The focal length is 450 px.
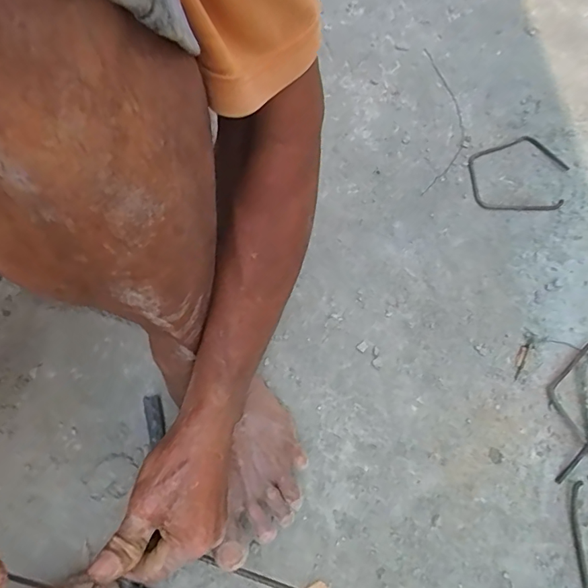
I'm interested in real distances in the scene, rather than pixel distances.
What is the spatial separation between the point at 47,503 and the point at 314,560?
251 millimetres

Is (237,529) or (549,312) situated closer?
(237,529)

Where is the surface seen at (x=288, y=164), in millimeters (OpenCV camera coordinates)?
(-3, -76, 265)

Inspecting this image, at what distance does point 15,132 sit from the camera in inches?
3.81

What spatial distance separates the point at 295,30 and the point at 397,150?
0.38 metres

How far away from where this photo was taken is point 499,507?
16.08 inches

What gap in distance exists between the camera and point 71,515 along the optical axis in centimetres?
41.5

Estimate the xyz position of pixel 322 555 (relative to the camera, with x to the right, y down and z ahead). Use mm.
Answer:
(25, 229, 397)

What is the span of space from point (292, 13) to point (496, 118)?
49.1 centimetres

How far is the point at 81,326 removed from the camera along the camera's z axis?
48.4 cm

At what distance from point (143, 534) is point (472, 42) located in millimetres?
730

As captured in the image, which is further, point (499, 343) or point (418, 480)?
point (499, 343)

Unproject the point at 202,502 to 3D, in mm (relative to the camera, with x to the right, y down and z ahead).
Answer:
(-63, 144, 312)

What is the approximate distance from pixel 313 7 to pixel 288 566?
0.41 meters

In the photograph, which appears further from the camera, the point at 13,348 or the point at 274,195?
the point at 13,348

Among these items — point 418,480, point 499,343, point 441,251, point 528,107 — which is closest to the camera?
point 418,480

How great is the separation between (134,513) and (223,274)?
0.17 meters

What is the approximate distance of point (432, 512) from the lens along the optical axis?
40.8 cm

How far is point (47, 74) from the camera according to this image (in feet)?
0.30

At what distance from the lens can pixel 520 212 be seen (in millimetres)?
530

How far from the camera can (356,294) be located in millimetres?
488

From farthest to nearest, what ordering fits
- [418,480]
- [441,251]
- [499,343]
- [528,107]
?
1. [528,107]
2. [441,251]
3. [499,343]
4. [418,480]

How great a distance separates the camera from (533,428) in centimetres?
43.5
